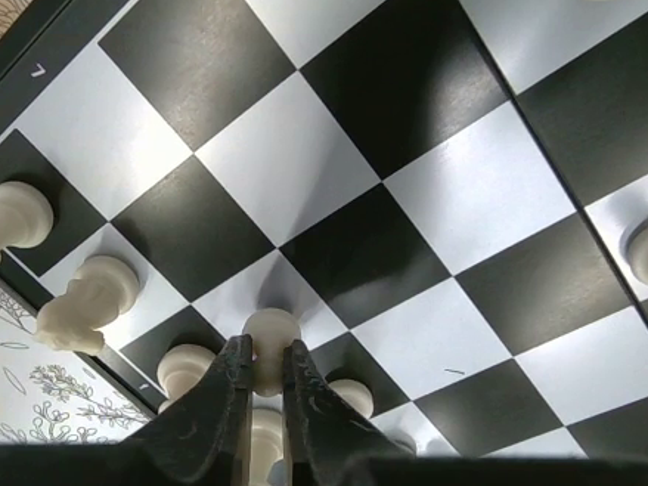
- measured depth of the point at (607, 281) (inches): 5.7
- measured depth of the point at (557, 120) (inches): 5.0
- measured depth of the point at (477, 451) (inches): 7.0
